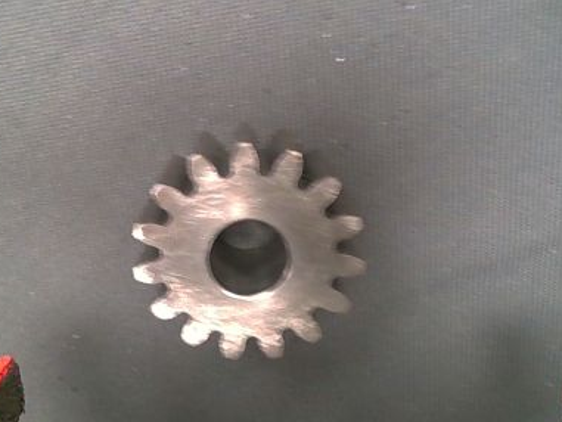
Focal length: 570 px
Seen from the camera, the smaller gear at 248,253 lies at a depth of twelve centimetres.
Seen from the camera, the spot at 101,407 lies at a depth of fourteen centimetres.
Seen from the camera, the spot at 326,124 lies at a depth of thirteen centimetres.
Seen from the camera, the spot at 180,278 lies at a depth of eleven centimetres.
